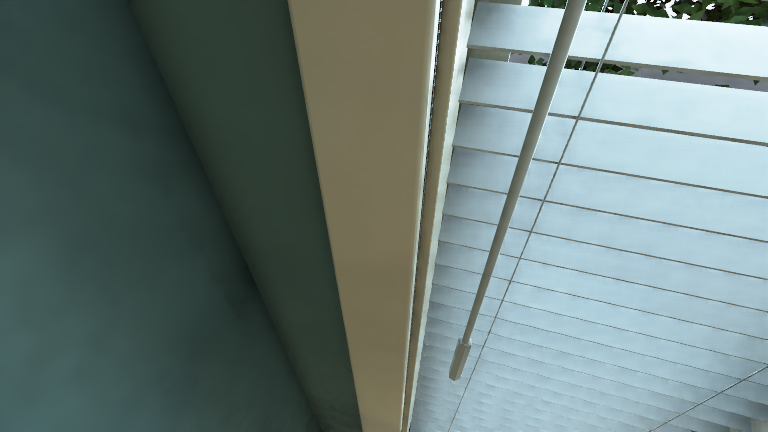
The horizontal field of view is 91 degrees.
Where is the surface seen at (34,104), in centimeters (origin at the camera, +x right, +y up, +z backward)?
(-21.5, 6.9, -23.4)

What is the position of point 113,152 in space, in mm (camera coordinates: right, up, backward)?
(-207, 49, -292)

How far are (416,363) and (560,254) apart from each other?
1.111ft

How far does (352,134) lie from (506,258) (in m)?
0.225

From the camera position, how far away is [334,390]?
797 millimetres

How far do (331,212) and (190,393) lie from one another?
11.62 inches

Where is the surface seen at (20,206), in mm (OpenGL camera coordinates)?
(-227, 6, -238)

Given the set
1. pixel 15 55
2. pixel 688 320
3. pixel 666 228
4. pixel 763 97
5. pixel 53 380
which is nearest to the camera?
pixel 15 55

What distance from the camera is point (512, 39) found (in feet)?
0.789

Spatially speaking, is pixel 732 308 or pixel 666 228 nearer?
pixel 666 228

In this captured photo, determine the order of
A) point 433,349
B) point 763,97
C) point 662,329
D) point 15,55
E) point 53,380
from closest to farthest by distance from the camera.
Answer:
point 15,55 < point 763,97 < point 53,380 < point 662,329 < point 433,349

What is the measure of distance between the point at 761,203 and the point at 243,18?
0.409 metres

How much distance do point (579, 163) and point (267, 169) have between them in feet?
0.886

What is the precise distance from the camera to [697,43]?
0.225m

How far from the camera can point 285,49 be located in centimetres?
27.0

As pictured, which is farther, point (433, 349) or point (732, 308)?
point (433, 349)

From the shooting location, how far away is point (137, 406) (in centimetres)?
37.0

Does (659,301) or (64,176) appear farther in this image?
(659,301)

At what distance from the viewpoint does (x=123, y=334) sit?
1.102 feet

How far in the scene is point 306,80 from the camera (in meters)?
0.259

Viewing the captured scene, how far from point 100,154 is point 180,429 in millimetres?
338

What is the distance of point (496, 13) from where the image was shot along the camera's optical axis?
0.832 feet

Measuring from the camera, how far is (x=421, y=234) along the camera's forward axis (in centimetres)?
36.8
